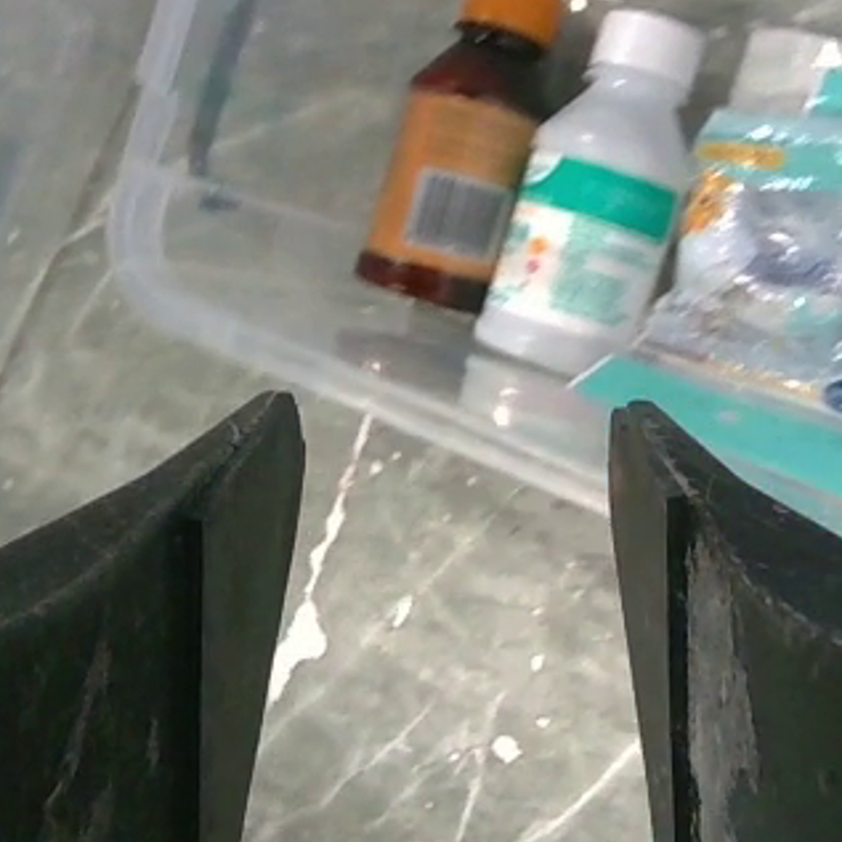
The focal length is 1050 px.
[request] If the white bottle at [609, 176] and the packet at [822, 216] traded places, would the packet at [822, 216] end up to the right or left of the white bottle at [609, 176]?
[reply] Left.
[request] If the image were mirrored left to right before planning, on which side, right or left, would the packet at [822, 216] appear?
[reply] Left.
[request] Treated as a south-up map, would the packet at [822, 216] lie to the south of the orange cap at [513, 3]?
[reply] No.
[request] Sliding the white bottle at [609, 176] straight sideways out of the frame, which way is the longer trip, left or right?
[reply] Left.
